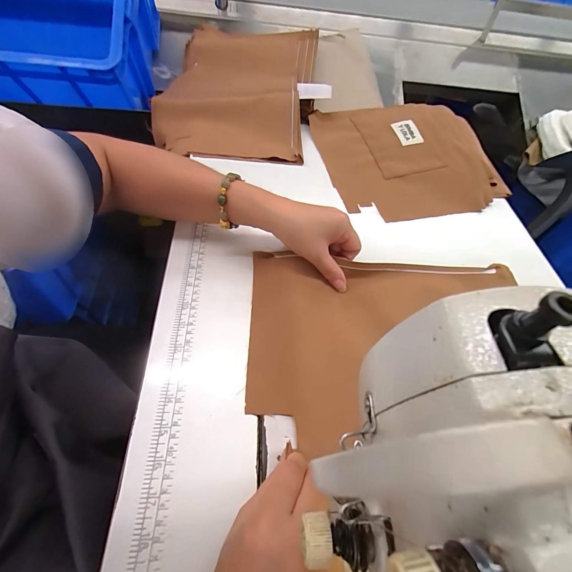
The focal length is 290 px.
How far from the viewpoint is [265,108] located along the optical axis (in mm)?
540

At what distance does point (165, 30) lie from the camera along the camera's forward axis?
0.701m

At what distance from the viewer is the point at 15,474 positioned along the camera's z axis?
12.03 inches

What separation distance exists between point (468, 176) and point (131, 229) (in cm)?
87.6

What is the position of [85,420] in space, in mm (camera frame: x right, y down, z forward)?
(-243, 164, 358)

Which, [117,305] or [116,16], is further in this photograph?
[117,305]

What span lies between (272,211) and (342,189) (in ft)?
0.683

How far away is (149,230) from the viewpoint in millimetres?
905

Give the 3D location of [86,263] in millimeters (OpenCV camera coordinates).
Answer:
(-489, -56, 721)

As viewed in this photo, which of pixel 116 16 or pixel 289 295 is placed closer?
pixel 289 295

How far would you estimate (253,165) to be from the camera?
0.492m

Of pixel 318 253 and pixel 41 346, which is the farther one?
pixel 41 346

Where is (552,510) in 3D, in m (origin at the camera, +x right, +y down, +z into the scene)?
(0.063, 0.053, 0.069)

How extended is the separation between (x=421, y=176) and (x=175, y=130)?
42.9 centimetres

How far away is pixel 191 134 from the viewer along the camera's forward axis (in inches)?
20.21

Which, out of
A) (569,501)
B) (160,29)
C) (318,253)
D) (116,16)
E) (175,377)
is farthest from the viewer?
(160,29)

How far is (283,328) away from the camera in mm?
325

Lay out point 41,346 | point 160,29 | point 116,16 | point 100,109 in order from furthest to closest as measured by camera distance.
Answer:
point 160,29, point 100,109, point 116,16, point 41,346

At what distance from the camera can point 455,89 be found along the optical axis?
0.789 m

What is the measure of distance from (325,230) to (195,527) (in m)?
0.294

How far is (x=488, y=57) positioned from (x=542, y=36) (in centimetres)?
18.1

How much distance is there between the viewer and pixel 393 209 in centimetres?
47.4

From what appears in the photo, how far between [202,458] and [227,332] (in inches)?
4.73
